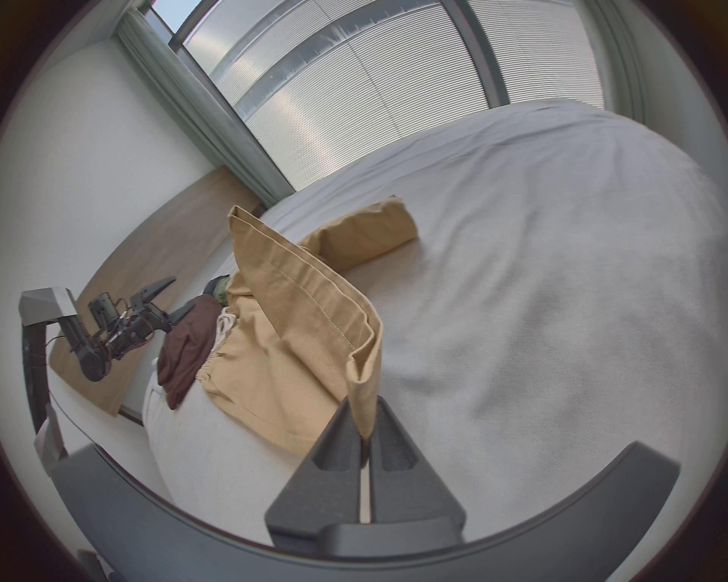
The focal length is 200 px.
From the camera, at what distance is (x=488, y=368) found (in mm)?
122

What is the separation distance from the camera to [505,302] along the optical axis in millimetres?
142

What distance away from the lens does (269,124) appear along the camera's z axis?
913 mm

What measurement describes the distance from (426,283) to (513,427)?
0.484 feet

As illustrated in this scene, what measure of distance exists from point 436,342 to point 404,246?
0.470 feet

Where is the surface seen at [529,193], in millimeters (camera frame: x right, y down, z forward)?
(222, -132, 196)

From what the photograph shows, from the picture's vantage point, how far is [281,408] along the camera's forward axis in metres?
0.183

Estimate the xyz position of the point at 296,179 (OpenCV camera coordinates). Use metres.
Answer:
(-0.465, -0.782, 1.210)

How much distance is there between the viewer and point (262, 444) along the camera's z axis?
16.9cm

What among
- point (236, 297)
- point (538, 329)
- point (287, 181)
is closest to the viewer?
point (538, 329)

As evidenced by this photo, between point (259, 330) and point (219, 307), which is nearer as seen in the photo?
point (259, 330)

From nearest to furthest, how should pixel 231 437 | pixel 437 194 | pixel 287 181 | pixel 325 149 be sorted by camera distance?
pixel 231 437 → pixel 437 194 → pixel 325 149 → pixel 287 181

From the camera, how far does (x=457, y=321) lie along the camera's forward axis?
6.16 inches

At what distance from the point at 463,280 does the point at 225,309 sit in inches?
18.67

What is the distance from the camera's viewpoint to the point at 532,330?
117 mm

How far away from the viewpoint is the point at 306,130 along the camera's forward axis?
0.947 metres

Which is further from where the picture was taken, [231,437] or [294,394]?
[231,437]

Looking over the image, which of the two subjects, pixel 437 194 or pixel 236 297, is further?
pixel 236 297

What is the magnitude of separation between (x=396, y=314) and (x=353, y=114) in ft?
3.976

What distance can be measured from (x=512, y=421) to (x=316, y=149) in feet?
4.622

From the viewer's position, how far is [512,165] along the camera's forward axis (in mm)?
251

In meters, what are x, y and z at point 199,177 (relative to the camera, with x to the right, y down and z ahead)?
(-1.057, -0.735, 0.923)

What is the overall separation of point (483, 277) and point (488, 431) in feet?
0.421
